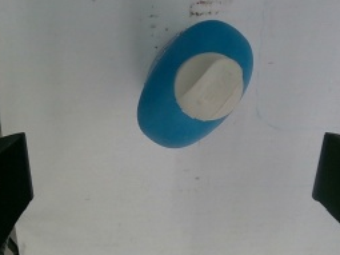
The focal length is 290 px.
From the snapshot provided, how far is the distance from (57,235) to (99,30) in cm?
26.6

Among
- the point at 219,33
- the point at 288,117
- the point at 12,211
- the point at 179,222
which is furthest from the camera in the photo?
the point at 179,222

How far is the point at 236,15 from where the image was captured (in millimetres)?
313

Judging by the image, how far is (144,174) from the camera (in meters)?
0.354

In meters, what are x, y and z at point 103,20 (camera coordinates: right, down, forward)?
(-0.073, -0.115, 0.307)

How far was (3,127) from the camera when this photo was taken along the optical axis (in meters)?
0.331

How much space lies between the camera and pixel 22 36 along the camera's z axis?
30.6 cm

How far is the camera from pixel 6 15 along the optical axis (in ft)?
0.983

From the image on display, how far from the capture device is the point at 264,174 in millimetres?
361

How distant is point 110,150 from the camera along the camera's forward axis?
34.4 cm

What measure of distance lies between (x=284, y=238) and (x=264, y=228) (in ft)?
0.098

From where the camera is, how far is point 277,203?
1.219 feet

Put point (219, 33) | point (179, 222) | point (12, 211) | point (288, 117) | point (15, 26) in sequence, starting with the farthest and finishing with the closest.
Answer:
point (179, 222) > point (288, 117) > point (15, 26) > point (219, 33) > point (12, 211)

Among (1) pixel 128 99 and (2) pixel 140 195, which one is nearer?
(1) pixel 128 99

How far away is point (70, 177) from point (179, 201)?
5.48 inches

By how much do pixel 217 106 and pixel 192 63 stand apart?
23mm

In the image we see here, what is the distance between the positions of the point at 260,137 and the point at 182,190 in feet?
0.372

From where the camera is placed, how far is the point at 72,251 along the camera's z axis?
37.8cm

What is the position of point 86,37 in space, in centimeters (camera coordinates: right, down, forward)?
(-9.3, -9.8, 31.0)

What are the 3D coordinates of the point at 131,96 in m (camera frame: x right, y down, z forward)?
(-0.045, -0.035, 0.329)

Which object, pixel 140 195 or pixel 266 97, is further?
pixel 140 195

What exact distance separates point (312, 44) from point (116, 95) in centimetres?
22.0

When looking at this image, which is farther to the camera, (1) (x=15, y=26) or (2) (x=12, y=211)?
(1) (x=15, y=26)
